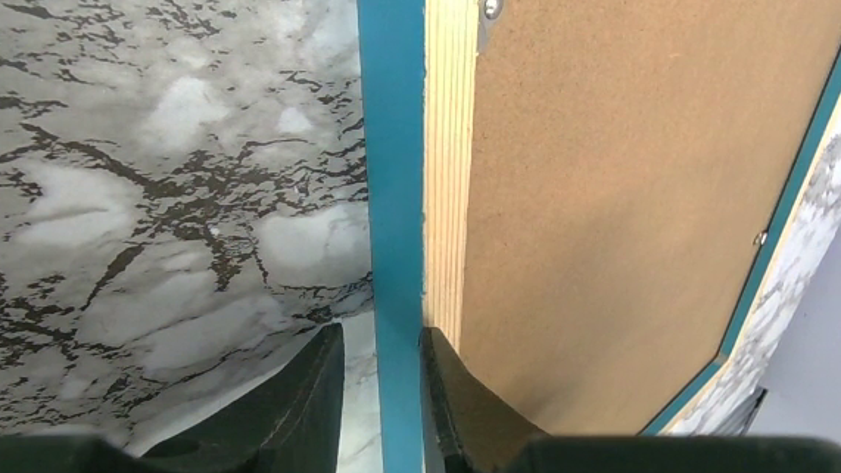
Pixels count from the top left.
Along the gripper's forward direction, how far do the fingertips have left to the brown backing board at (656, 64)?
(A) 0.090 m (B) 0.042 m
A
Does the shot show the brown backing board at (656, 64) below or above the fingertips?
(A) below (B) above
B
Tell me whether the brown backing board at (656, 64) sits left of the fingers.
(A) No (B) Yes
A
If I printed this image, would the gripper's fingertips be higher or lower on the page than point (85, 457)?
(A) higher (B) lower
A
